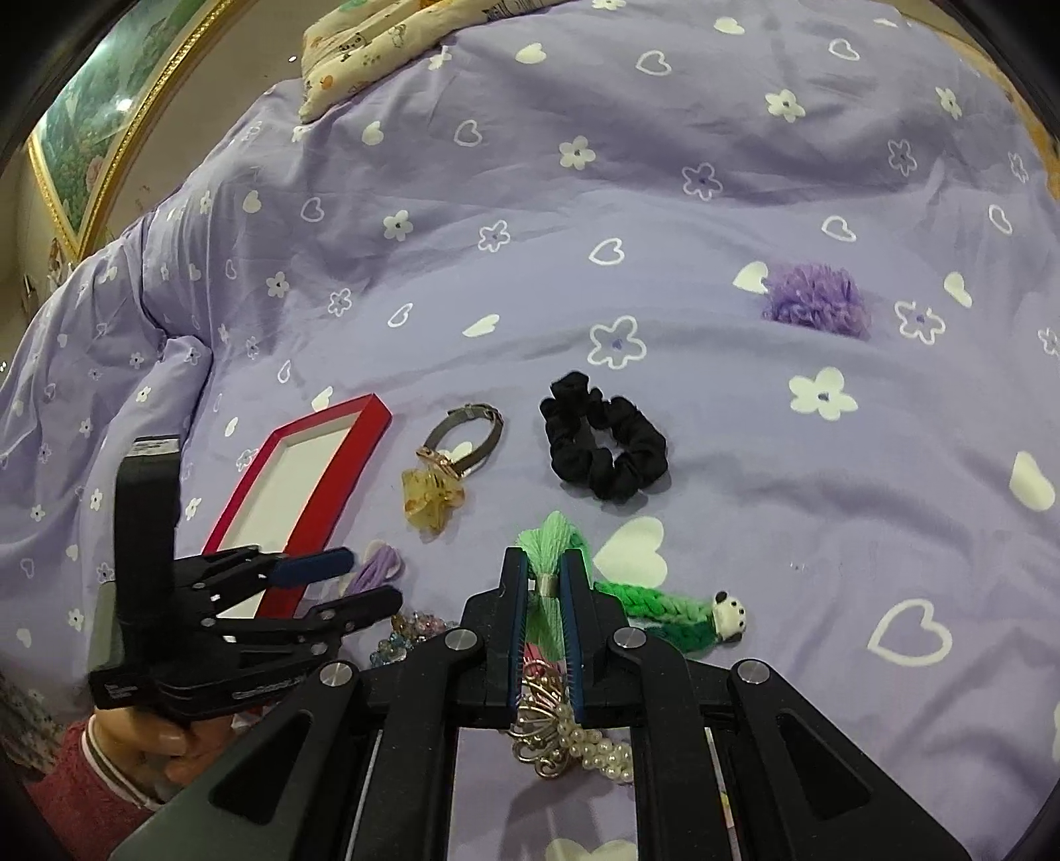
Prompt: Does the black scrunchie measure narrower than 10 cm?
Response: Yes

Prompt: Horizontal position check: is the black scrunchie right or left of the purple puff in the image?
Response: left

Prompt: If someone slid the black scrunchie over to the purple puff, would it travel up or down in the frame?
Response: up

